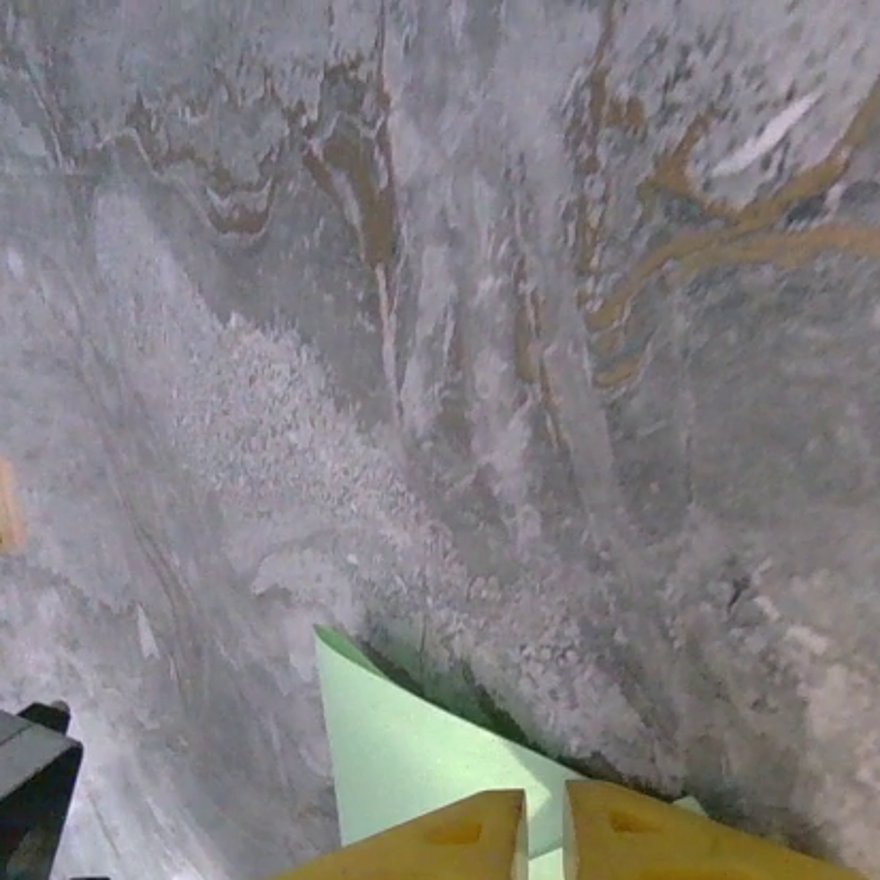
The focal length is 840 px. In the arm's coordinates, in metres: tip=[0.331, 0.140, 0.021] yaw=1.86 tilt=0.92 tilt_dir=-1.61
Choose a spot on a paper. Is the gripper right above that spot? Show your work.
Paper: pixel (405, 759)
Where the gripper would land: (583, 809)
Gap right in the image ≈ -0.036 m
Gap up in the image ≈ -0.007 m (measured parallel to the ground, though from here the point appears above the landing spot)
Image right, in the arm's axes = (cos(yaw), sin(yaw)) = (cos(1.86), sin(1.86)) = (-0.285, 0.958)
Image up, in the arm's axes = (-sin(yaw), cos(yaw)) = (-0.958, -0.285)
Move = gap right × image right + gap up × image up = -0.036 × (-0.285, 0.958) + (-0.007) × (-0.958, -0.285) = (0.017, -0.032) m
New position = tip + move = (0.331, 0.140) + (0.017, -0.032) = (0.348, 0.108) m
Length of the move = √(0.017² + (-0.032)²) = 0.036 m
Lined up (within 0.02 m)? 0.036 ≥ 0.02, so no
